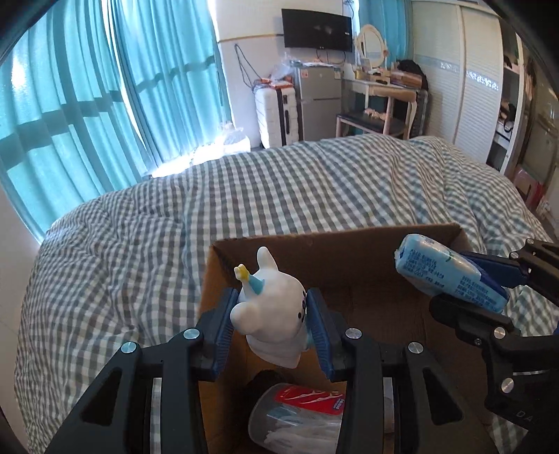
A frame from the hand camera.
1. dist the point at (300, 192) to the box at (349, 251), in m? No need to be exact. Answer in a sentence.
A string stretched from the point at (300, 192) to the box at (349, 251) would measure 0.19 m.
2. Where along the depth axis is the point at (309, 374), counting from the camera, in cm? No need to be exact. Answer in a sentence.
The camera is separated from the point at (309, 374) by 18 cm.
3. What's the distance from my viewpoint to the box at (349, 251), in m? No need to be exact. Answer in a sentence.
The box at (349, 251) is at a depth of 0.17 m.
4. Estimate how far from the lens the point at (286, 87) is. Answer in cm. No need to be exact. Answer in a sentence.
In camera coordinates, the point at (286, 87) has a depth of 138 cm.
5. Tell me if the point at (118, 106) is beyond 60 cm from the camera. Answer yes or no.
Yes.
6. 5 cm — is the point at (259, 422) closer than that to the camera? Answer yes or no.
No.
